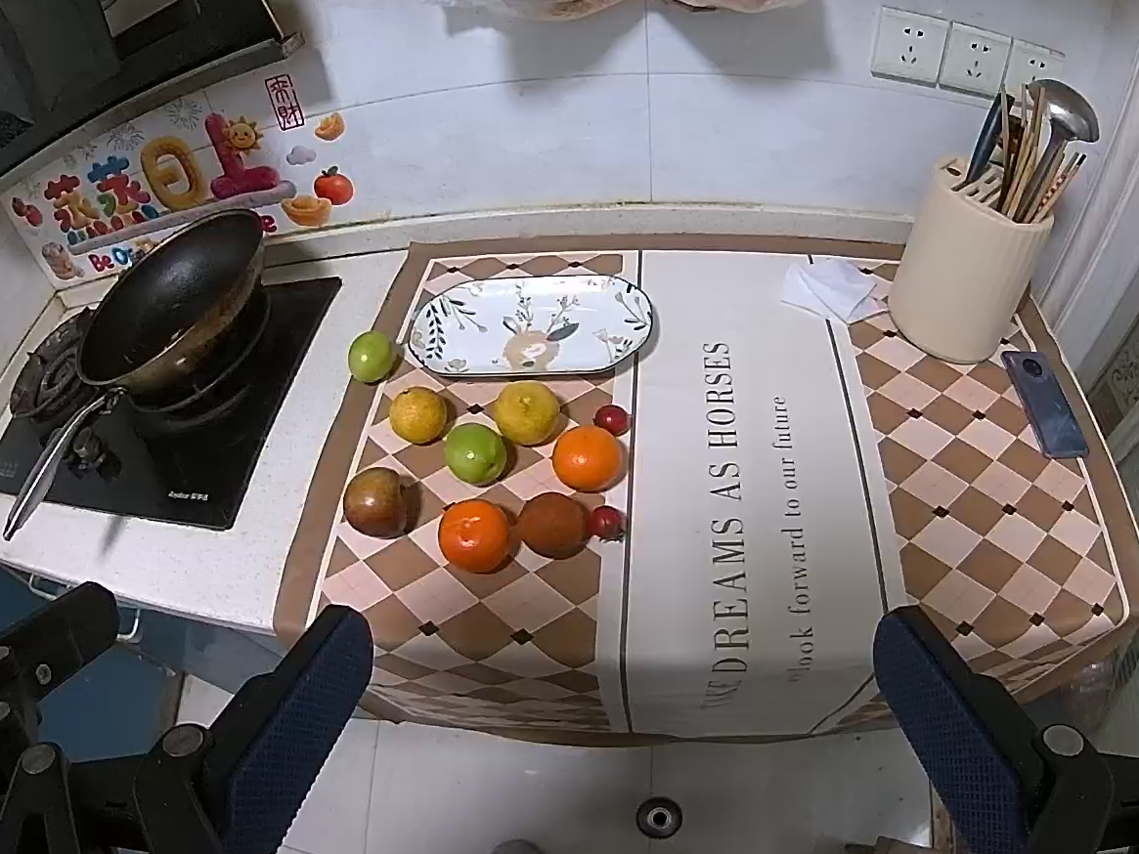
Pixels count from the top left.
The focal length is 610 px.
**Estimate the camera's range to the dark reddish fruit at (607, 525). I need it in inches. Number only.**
20.6

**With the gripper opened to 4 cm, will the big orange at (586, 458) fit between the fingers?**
No

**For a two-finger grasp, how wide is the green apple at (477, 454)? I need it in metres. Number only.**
0.059

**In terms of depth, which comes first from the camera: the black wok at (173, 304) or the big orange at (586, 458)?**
big orange

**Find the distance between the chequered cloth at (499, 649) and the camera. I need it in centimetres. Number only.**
47.8

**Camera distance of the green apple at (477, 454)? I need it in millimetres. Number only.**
543

